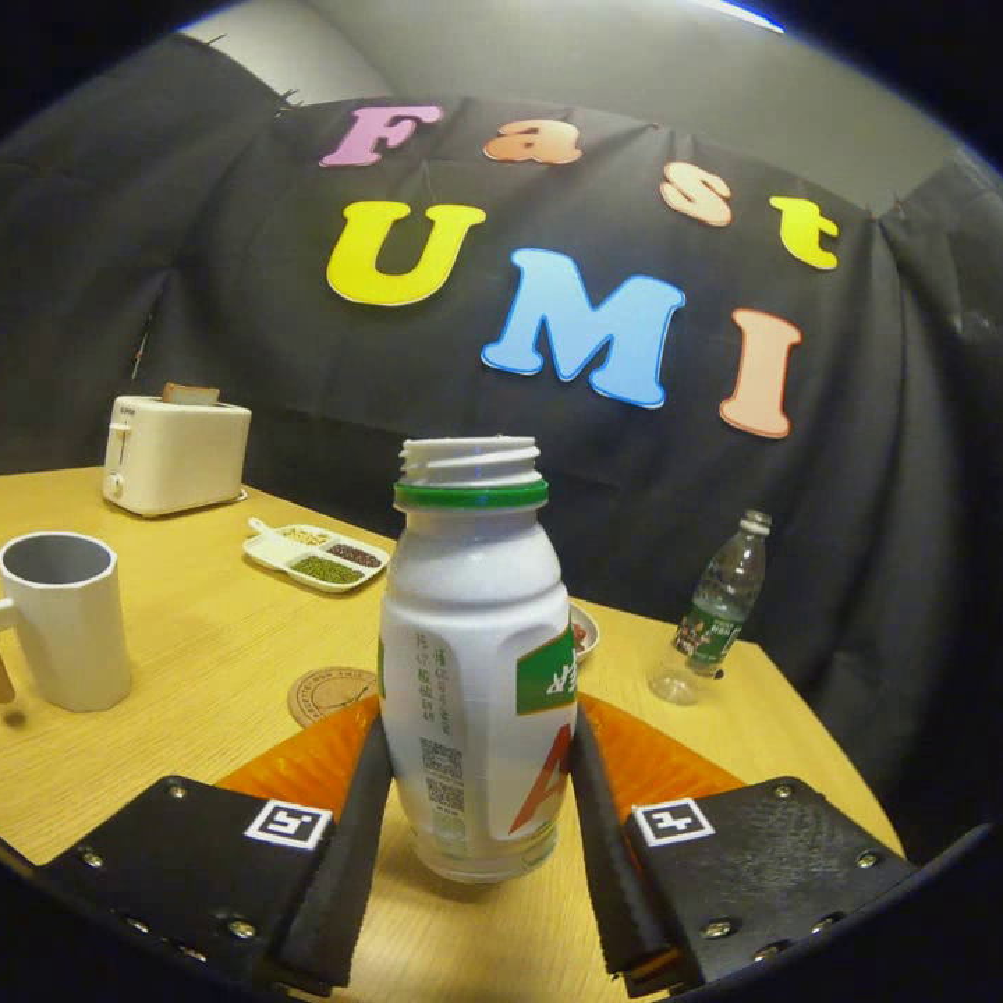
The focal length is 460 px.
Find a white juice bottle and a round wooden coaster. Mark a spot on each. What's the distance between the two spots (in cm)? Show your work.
White juice bottle: at (478, 638), depth ≈ 9.3 cm
Round wooden coaster: at (329, 687), depth ≈ 30.3 cm
Gap across the image ≈ 16.0 cm
Depth gap = 30.3 - 9.3 = 21.0 cm
Total distance = √(gap across the image² + depth gap²) = √(16.0² + 21.0²) = 26.4 cm
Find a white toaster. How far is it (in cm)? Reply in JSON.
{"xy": [174, 450], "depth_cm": 52.0}
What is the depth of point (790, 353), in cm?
71.5
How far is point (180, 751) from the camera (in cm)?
19.0
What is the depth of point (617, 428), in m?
0.788
